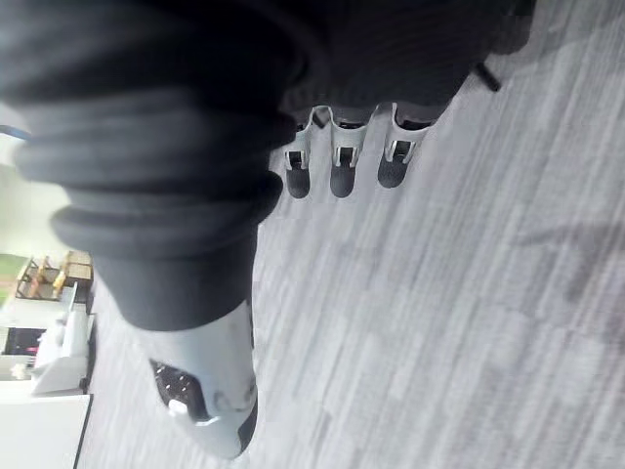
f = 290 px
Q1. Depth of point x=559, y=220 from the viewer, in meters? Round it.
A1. 0.53 m.

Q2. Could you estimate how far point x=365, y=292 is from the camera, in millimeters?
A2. 836 mm.

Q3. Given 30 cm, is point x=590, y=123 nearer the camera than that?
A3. No.

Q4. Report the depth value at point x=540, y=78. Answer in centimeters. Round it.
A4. 61 cm.

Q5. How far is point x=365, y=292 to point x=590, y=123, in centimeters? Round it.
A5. 59 cm.

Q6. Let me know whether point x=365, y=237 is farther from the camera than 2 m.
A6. No.

